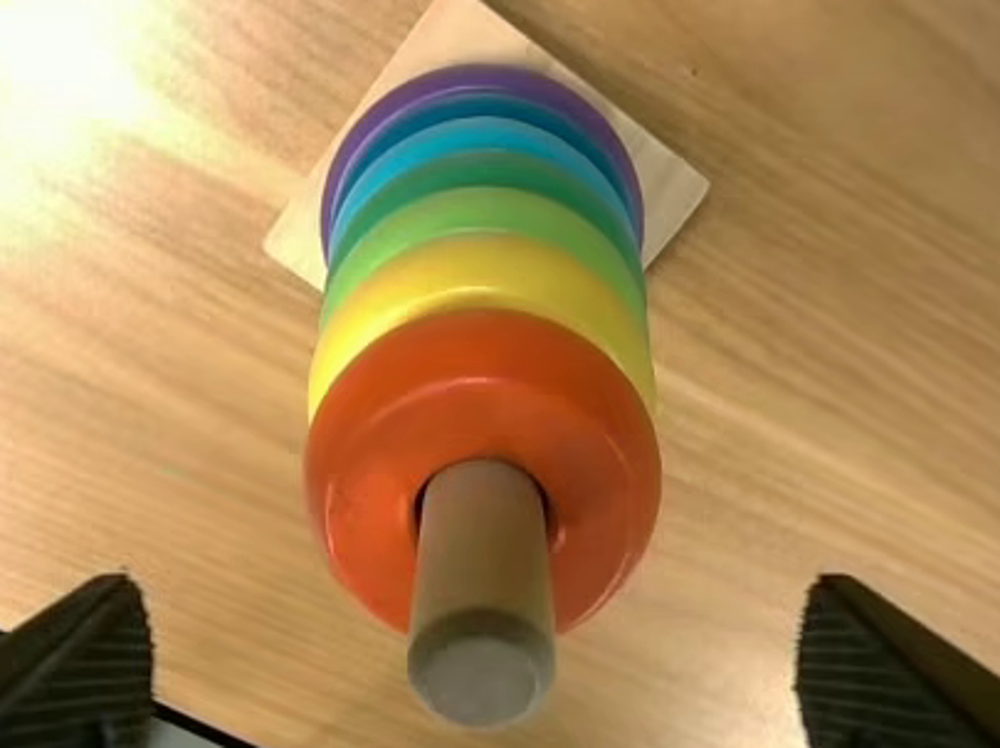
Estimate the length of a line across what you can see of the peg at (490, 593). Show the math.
Physical span ≈ 1.4 cm
Edge pixels: (413, 593), (551, 593)
Apparent span = 551 − 413 = 138 px
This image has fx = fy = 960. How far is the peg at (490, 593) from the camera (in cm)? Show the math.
Distance from the camera = focal length × physical span / apparent span = 960 × 1.4 / 138 = 9.7 cm
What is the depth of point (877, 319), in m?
0.273
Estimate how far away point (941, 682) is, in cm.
6.9
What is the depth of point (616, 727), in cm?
32.2
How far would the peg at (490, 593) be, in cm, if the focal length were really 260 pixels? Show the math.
Distance from the camera = focal length × physical span / apparent span = 260 × 1.4 / 138 = 2.6 cm
